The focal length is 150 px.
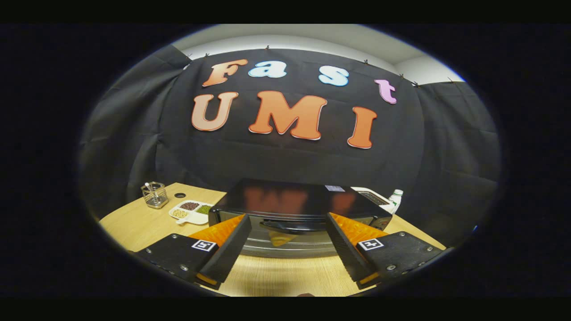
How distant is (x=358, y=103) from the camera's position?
0.688 m

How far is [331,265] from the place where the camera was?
26.8 cm

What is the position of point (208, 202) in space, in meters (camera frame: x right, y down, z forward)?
(-0.343, 0.174, 0.537)

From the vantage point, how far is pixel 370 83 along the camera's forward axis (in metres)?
0.658

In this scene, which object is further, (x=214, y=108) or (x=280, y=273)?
(x=214, y=108)

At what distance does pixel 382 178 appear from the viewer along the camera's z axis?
2.525 feet

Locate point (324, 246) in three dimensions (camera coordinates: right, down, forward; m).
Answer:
(0.075, 0.198, 0.262)

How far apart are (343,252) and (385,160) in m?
0.864

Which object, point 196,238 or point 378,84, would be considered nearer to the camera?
point 196,238

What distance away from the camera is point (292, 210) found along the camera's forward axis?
0.798 ft

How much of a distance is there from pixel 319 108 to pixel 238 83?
0.482m

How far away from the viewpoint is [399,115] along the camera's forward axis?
68.7cm

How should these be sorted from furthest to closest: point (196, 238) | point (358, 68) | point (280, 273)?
1. point (358, 68)
2. point (280, 273)
3. point (196, 238)

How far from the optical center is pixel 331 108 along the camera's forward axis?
2.287 ft

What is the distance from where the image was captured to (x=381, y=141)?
2.390 ft

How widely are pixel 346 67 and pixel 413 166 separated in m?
0.859

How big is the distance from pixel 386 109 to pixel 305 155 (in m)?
0.619
